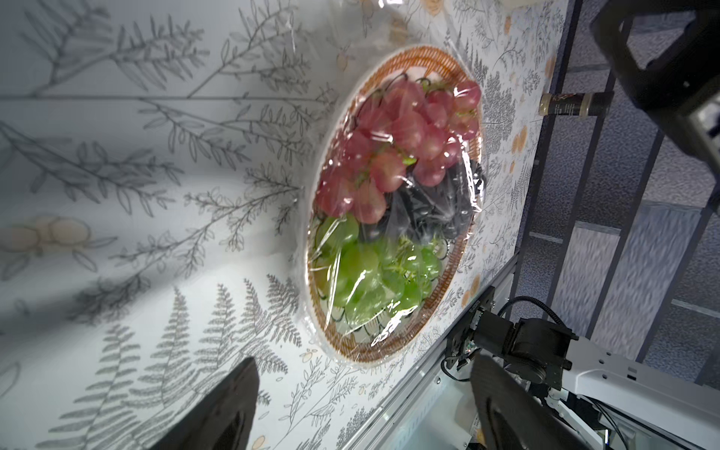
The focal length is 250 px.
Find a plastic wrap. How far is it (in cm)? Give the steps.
Position in the image: (396, 185)
Edges: (326, 352), (452, 55)
Apparent size = sqrt((452 - 326)^2 + (352 - 55)^2) = 323 px
Real size: about 17.5 cm
Distance from the camera = focal length * real size / apparent size = 250 * 17.5 / 323 = 13.5 cm
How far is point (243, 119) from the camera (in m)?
0.117
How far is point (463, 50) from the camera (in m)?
0.243
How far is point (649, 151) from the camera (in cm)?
48.4
